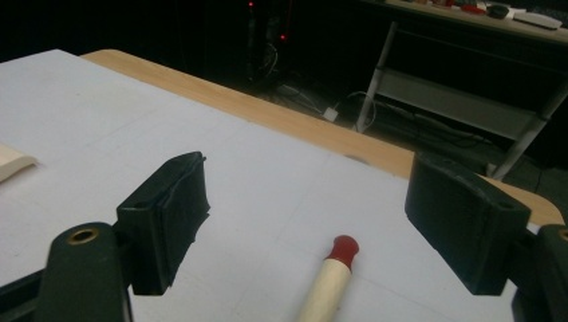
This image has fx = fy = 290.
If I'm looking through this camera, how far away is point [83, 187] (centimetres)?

approx. 27.6 centimetres

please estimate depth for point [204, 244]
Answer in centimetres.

approx. 24.5 centimetres

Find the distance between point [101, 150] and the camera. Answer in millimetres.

approx. 318 millimetres

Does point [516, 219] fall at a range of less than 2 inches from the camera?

no

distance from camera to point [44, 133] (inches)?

approx. 12.9 inches

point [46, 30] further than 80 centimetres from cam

yes

